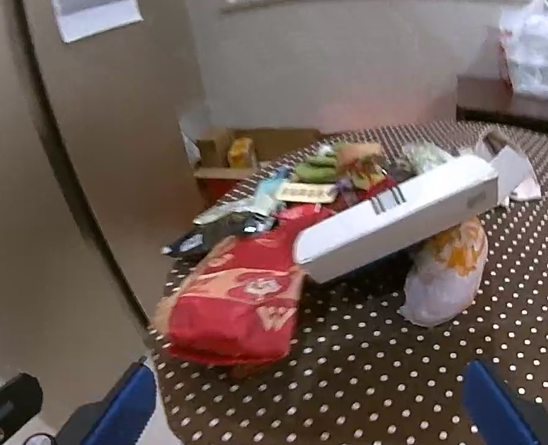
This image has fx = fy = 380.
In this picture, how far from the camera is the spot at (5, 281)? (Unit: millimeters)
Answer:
The z-distance from the camera to the spot at (5, 281) is 678mm.
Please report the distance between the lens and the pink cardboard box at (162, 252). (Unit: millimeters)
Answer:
I can't tell, because I don't see any pink cardboard box.
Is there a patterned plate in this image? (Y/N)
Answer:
N.
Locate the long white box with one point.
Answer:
(402, 223)
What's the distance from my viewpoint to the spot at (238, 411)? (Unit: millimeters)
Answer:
Measured from the camera, the spot at (238, 411) is 183mm away.
